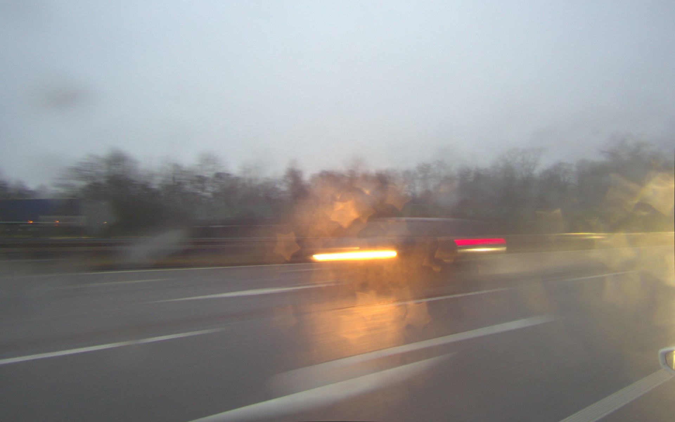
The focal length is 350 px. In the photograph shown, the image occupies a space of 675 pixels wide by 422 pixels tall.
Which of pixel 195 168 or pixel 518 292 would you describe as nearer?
pixel 518 292

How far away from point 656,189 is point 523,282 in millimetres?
33494

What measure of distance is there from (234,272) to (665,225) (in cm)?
2900

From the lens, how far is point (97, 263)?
28.6ft

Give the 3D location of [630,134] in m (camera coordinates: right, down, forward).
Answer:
(25.65, -6.74, 30.57)

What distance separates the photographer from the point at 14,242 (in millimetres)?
8408

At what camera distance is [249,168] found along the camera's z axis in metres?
41.3

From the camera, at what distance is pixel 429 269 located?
781cm

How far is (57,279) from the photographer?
8502 mm

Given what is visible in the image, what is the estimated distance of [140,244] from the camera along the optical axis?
9463 mm

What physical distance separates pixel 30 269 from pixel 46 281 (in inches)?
18.0

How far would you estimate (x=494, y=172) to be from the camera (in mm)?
38755

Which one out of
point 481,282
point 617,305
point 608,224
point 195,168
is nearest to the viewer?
point 617,305

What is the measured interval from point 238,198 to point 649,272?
37449 mm

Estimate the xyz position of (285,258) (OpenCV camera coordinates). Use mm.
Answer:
(-1656, 1312, 10467)

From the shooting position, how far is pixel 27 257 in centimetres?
924

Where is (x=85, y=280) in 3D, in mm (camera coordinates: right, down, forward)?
(-6456, 1634, 8779)

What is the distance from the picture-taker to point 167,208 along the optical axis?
27.2 metres

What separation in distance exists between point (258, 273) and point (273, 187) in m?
33.4

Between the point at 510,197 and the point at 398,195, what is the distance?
12051 millimetres

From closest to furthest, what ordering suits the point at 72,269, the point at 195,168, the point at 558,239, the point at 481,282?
the point at 481,282 < the point at 72,269 < the point at 558,239 < the point at 195,168

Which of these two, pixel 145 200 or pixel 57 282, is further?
pixel 145 200

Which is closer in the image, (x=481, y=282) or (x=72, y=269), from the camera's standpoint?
(x=481, y=282)
